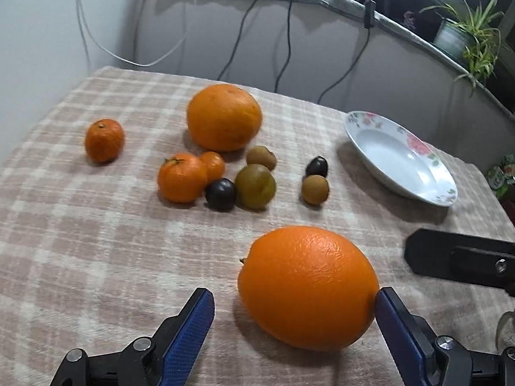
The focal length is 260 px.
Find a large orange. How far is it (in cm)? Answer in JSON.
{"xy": [308, 287], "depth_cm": 10.8}
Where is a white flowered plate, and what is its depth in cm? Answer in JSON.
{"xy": [404, 163], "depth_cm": 34.2}
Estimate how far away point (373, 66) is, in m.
0.498
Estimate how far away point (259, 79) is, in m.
0.505
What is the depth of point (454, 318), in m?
0.200
